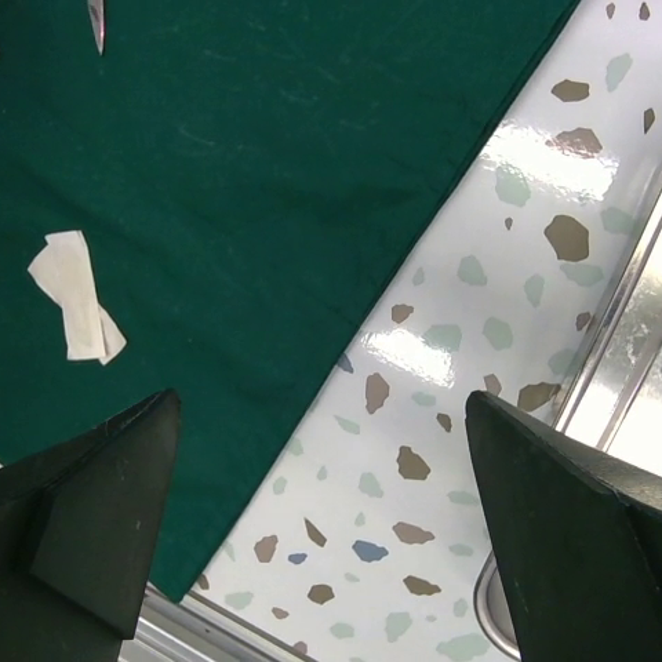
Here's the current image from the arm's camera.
<question>Spin the picture half a turn in its own plane. Which side of the green drape at [253, 157] is the scissors at [97, 31] on then, right or left?</question>
<answer>right</answer>
<question>If the gripper must move away from the scissors at [97, 31], should it shift right or left in this view?</question>
<answer>right</answer>
<question>One statement says the tray at [661, 392] is right of the image centre; another says it is left. Which should be accepted, the second or the first?</question>
<answer>the first</answer>
<question>Using top-left origin pixel coordinates, which of the green drape at [253, 157] or the scissors at [97, 31] has the minimum vertical coordinate?</question>
<answer>the scissors</answer>
<question>If you convert top-origin pixel y to y-up coordinates using y' = height - y, which has the smaller y', the scissors at [97, 31] or the green drape at [253, 157]?</question>
<answer>the green drape</answer>
